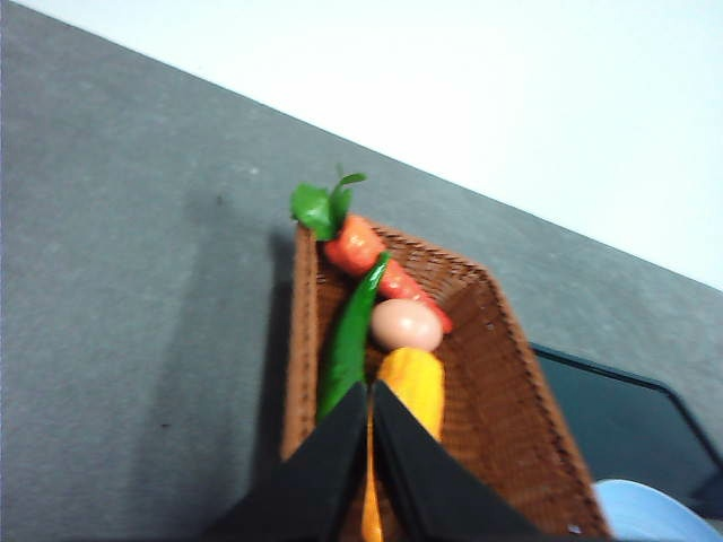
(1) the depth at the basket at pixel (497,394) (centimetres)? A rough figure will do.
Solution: 40cm
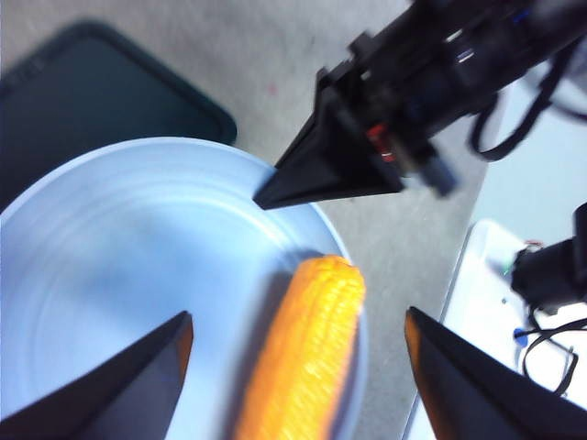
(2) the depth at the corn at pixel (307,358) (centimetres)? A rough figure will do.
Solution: 22cm
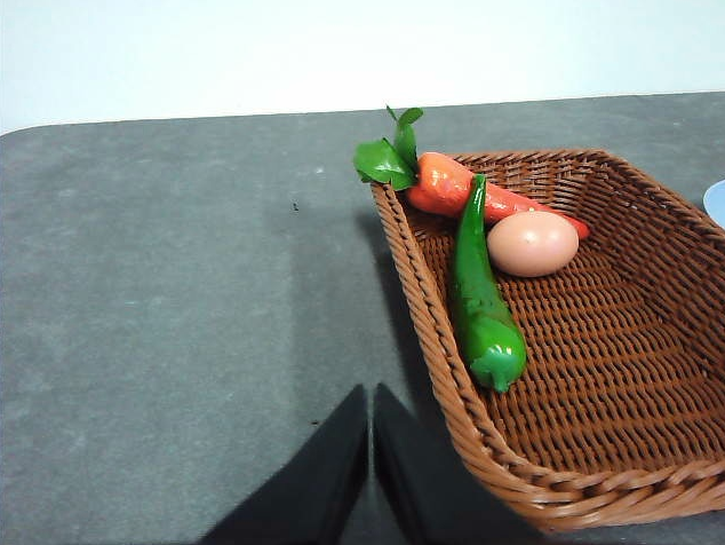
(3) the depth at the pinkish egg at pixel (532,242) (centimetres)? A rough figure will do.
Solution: 33cm
